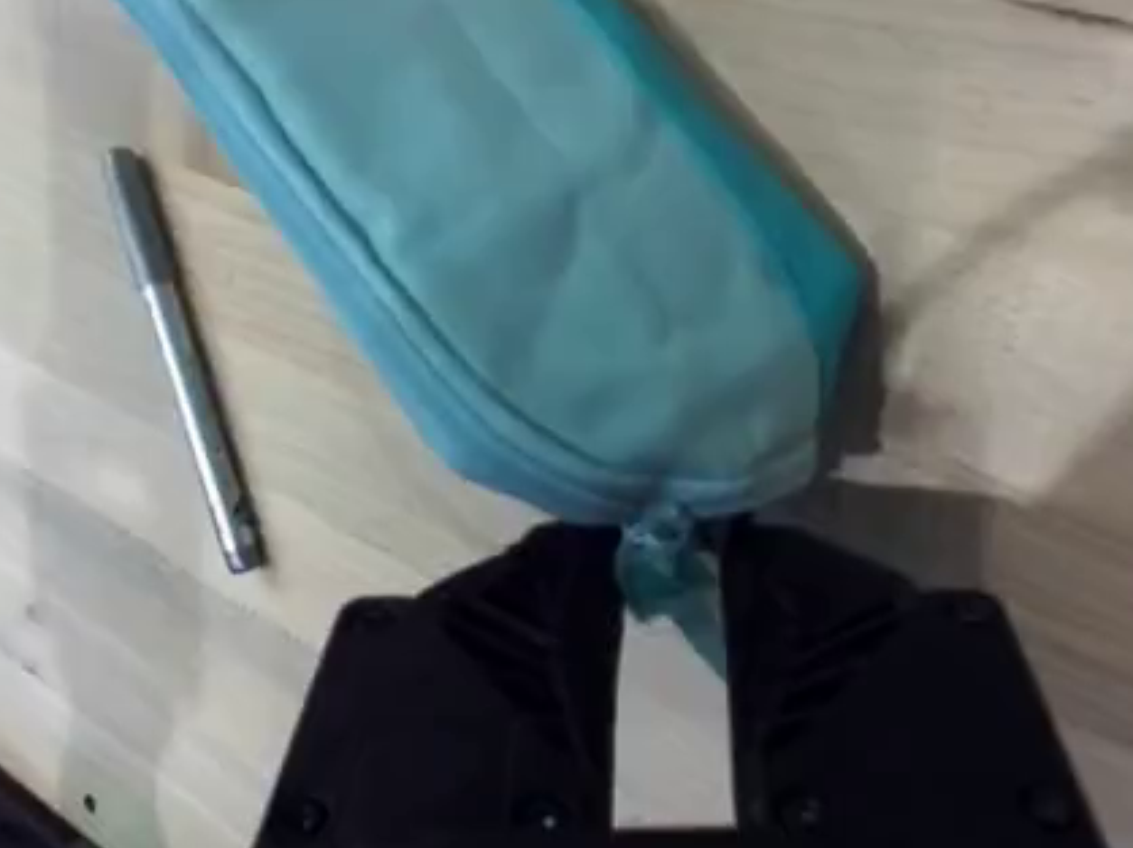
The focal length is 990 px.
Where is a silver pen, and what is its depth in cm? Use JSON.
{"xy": [128, 172], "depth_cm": 31.6}
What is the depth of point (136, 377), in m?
0.345
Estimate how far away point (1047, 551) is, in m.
0.210
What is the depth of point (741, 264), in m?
0.189
